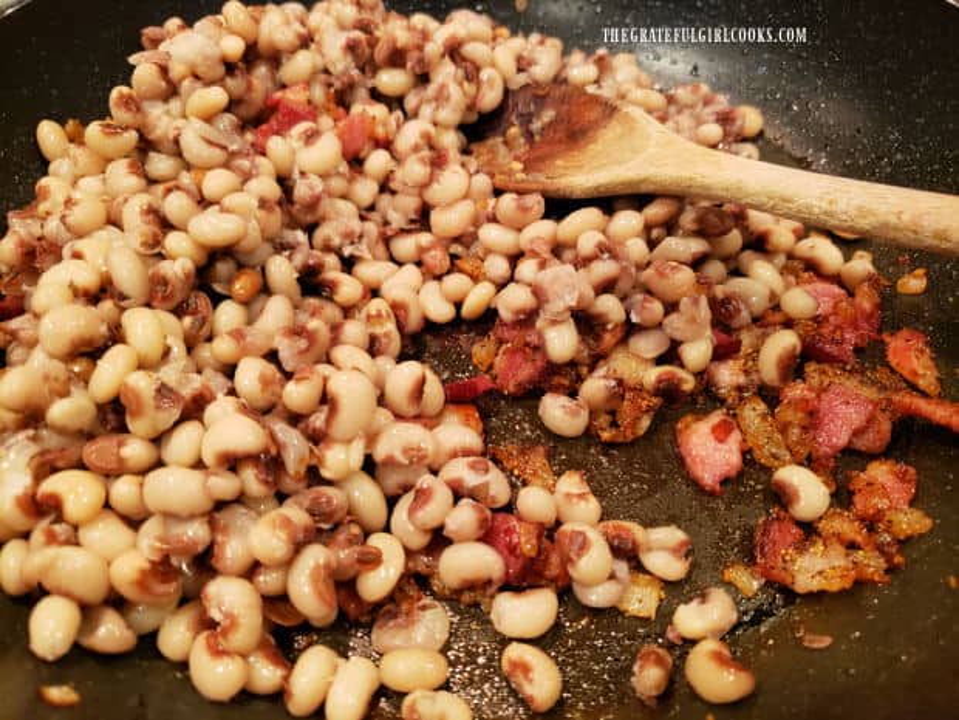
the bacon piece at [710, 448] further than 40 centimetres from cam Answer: No
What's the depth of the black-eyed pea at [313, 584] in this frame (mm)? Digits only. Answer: 196
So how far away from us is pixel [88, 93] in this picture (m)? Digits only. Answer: 0.259
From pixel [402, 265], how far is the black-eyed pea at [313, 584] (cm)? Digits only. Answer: 7.9
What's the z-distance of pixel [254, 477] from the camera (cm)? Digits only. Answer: 20.0
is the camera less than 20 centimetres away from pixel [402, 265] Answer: No
